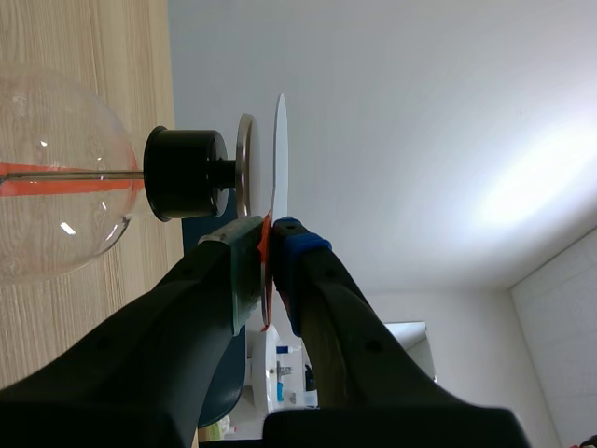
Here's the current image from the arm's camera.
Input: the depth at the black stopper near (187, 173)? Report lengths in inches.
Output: ~5.3 inches
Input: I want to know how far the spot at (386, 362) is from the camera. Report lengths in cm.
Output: ~6.4 centimeters
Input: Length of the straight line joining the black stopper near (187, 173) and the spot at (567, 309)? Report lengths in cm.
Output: ~286.0 centimeters
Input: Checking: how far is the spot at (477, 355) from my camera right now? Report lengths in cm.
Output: ~272.1 centimeters
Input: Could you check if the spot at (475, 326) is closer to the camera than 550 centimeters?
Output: yes
